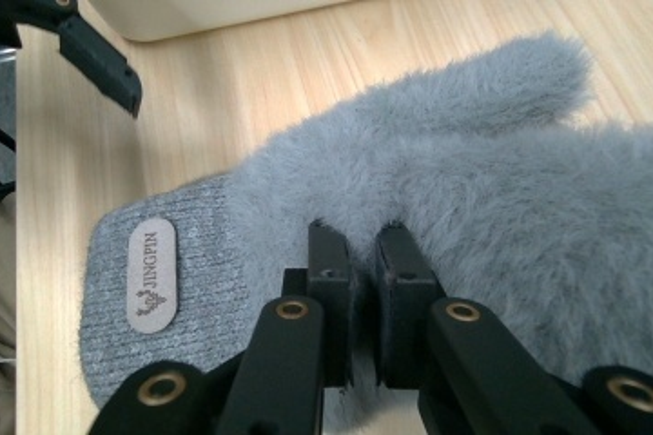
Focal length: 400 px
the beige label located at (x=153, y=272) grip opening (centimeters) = 3
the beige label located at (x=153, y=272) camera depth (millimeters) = 218
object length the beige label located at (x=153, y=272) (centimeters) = 6
